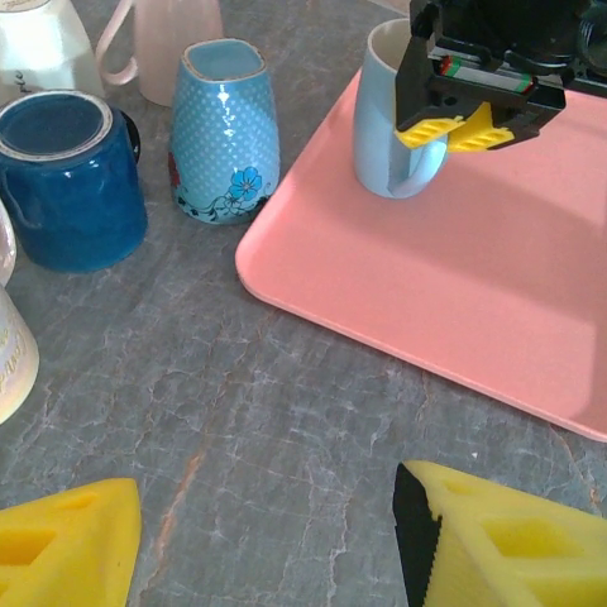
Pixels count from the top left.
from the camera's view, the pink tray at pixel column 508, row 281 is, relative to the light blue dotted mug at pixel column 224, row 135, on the right.
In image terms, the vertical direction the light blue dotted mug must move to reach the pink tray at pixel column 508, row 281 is down.
